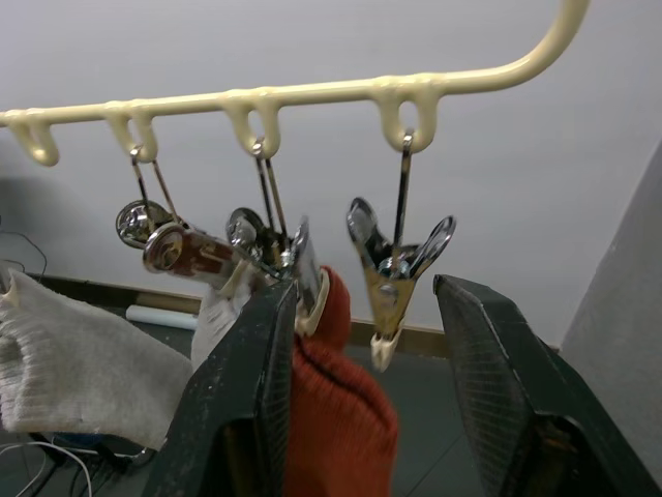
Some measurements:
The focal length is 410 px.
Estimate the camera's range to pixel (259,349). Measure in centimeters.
7.1 centimeters.
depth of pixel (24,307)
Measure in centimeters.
The depth is 18.7 centimeters.
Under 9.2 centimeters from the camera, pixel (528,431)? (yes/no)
Yes
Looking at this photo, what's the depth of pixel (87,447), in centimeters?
About 86.2 centimeters.
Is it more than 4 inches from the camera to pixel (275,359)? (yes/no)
No
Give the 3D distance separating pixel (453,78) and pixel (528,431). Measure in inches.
That's roughly 4.6 inches.
